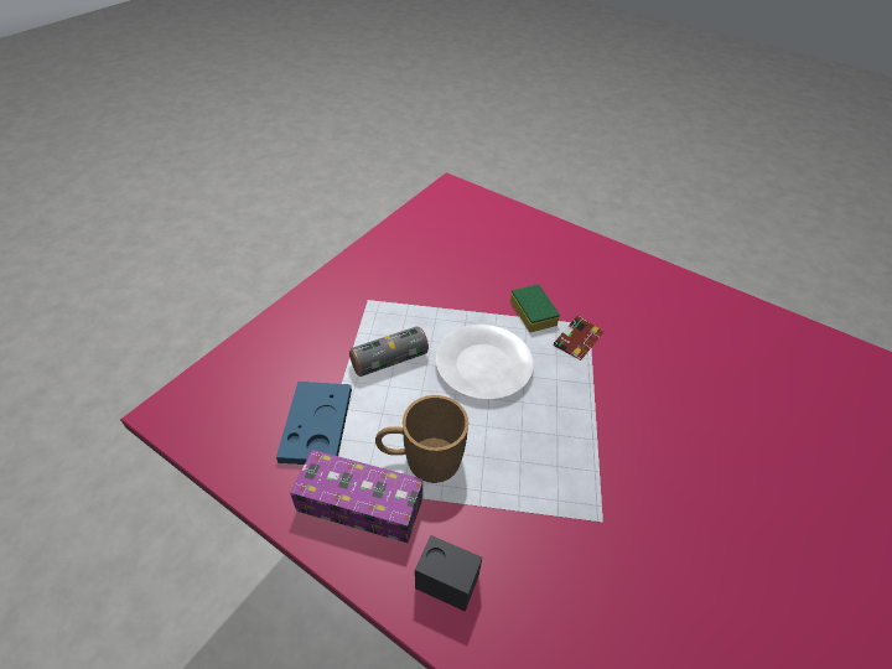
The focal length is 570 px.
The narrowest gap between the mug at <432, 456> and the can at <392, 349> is 6 in.
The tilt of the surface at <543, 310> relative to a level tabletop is 0 degrees.
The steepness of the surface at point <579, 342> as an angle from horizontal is 8 degrees.
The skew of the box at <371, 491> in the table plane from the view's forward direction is 77 degrees.
